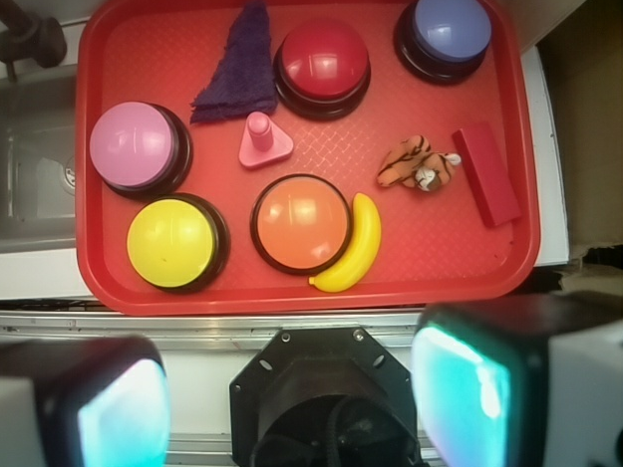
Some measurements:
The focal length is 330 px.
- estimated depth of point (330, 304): 279 millimetres
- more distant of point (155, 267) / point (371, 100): point (371, 100)
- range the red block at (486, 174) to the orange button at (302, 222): 171 millimetres
